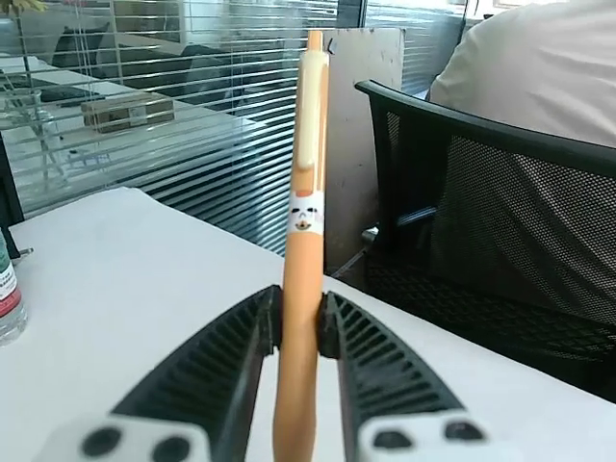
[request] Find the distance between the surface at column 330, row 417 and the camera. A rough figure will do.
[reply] 15 in.
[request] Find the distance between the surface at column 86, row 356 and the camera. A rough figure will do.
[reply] 16 in.
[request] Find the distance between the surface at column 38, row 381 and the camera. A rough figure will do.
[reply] 15 in.
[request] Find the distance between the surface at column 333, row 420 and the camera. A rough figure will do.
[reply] 15 in.
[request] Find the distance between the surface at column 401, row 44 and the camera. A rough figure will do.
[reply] 48 in.
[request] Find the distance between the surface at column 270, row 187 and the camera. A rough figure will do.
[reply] 43 in.
